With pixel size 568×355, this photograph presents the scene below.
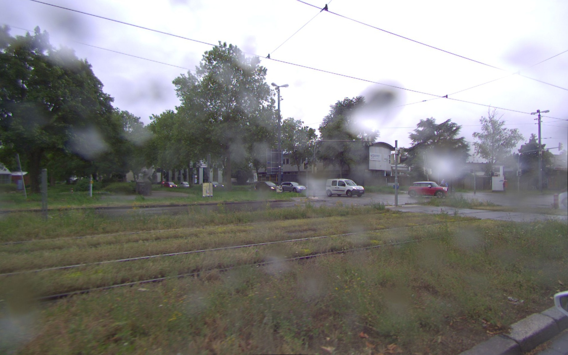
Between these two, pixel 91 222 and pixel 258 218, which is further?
pixel 258 218

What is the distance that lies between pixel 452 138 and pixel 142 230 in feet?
271

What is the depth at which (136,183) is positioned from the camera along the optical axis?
3328 centimetres

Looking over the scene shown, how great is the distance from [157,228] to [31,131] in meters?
18.0

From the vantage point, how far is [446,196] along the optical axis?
18.4 m

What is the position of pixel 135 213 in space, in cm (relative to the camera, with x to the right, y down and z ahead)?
(-500, 109, 969)

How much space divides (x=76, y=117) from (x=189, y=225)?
2002cm

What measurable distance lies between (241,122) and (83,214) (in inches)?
1088

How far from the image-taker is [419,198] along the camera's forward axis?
725 inches

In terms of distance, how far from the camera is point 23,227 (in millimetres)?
7915

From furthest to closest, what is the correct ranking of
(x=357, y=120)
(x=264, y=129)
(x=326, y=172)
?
1. (x=326, y=172)
2. (x=357, y=120)
3. (x=264, y=129)

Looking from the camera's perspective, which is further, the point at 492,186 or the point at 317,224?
the point at 492,186

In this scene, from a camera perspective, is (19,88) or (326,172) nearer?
(19,88)

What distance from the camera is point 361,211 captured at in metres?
13.3

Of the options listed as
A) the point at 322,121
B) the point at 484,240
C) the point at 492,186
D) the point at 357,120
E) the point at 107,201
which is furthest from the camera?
the point at 322,121

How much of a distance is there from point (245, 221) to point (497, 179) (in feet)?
151

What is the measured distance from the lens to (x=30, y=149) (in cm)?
2409

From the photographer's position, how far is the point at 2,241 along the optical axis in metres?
6.81

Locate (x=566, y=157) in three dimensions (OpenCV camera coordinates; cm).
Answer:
(723, -55, 750)

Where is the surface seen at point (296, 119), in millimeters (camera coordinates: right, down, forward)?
(2169, -11750, 59746)

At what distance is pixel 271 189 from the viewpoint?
35270mm

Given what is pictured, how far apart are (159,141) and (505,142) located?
55458mm

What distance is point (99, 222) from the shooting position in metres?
8.88
